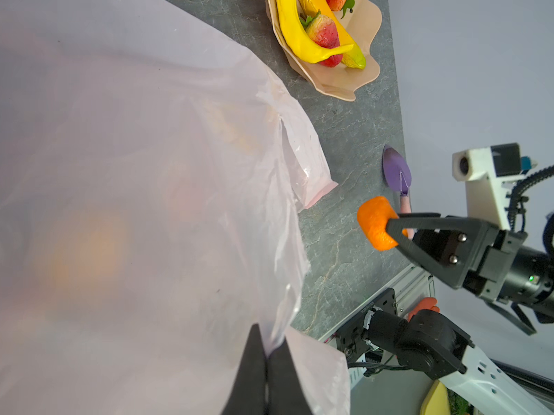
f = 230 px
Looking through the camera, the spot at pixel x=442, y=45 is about 54 centimeters away.
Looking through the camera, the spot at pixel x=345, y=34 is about 35 centimeters away.
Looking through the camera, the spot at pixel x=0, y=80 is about 17 centimeters away.
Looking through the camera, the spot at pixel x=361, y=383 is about 48 centimeters away.
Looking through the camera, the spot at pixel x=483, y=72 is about 51 centimeters away.
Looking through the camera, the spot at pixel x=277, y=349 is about 8 centimeters away.
